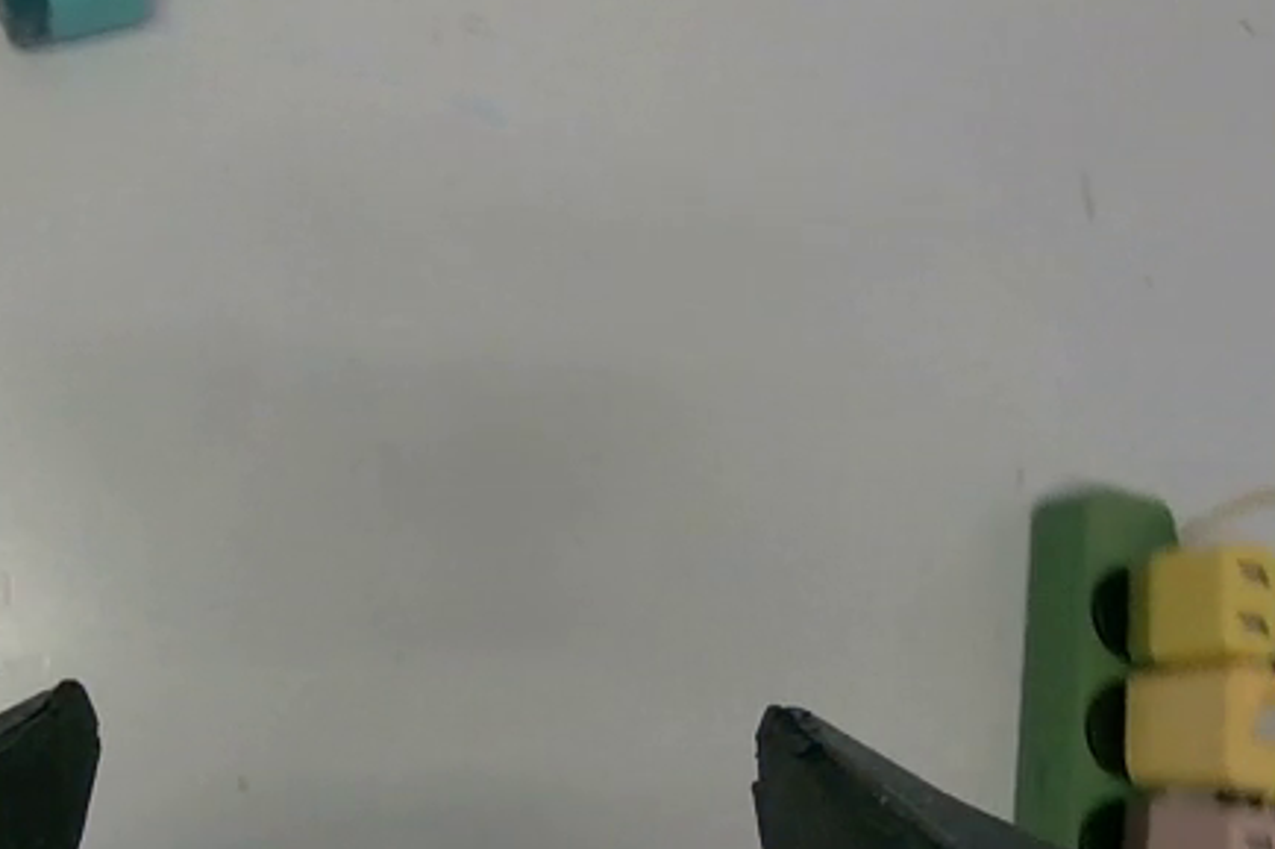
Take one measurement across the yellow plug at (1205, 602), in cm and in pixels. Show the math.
Actual span ≈ 4.0 cm
Edge pixels: (1204, 551), (1207, 663)
Span in the image = √((1207 − 1204)² + (663 − 551)²) = 112 px
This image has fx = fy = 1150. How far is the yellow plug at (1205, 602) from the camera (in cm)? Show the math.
Depth = focal length × actual span / span in the image = 1150 × 4.0 / 112 = 41.1 cm
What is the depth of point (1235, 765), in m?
0.39
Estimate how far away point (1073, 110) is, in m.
0.51
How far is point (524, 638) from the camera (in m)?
0.40
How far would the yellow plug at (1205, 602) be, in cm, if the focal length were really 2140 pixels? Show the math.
Depth = focal length × actual span / span in the image = 2140 × 4.0 / 112 = 76.4 cm
